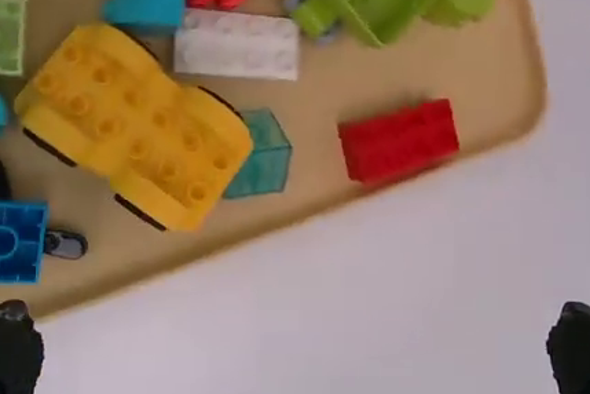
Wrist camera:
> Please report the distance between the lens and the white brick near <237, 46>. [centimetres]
about 26.8 cm
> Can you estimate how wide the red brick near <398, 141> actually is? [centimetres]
about 3.6 cm
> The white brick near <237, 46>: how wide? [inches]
about 1.3 in
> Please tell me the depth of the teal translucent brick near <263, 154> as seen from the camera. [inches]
about 10.2 in
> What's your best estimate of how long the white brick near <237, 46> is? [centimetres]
about 6.3 cm
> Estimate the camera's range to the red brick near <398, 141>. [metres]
about 0.291 m
